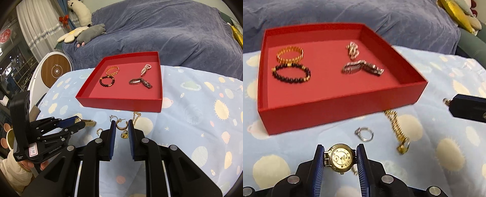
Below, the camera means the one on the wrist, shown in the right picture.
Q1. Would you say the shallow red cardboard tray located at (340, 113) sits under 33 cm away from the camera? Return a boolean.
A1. True

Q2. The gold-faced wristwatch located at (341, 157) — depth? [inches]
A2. 4.6 in.

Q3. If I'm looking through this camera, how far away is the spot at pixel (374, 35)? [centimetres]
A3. 34.7 cm.

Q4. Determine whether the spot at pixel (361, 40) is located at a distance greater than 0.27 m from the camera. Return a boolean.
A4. True

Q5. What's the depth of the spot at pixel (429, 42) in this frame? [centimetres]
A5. 99.1 cm.

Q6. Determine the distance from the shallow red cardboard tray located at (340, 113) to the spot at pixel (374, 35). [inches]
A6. 9.1 in.

